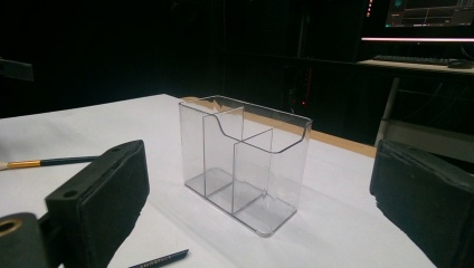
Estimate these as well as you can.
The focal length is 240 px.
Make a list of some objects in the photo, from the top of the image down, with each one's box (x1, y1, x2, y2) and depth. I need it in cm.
- computer monitor: [361, 0, 474, 44]; 121.1 cm
- black computer keyboard: [372, 55, 452, 66]; 117.2 cm
- clear plastic organizer: [179, 96, 312, 237]; 20.6 cm
- paintbrush: [0, 156, 98, 171]; 31.6 cm

